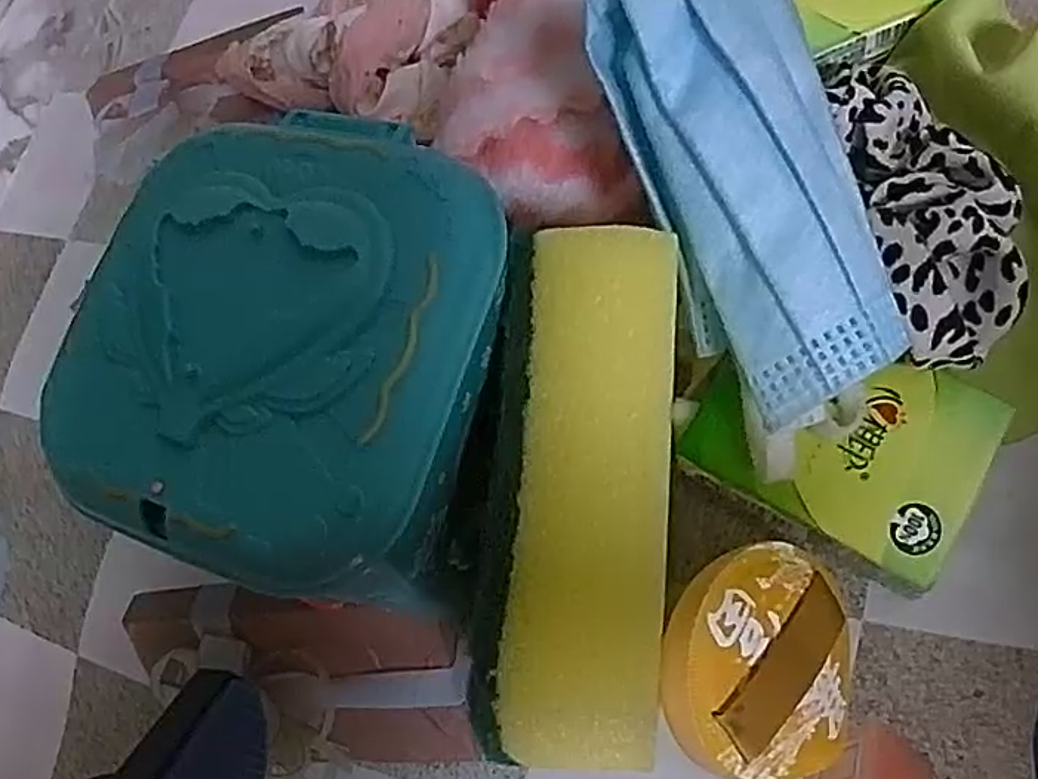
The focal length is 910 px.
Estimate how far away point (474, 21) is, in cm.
25.2
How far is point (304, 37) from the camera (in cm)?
23.7
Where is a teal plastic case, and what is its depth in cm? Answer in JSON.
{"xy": [265, 351], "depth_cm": 13.8}
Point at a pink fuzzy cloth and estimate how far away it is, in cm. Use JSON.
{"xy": [532, 99], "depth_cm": 20.0}
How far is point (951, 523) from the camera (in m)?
0.184
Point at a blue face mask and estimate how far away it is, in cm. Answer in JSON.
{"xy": [739, 188], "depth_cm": 15.8}
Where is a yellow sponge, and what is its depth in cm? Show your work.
Pixel: (591, 499)
Edges: (571, 771), (608, 227)
Span in pixels = √((608 - 571)² + (771 - 227)²) = 545 px
Actual span ≈ 9.2 cm
Distance = focal length · actual span / span in pixels = 910 · 9.2 / 545 = 15.4 cm
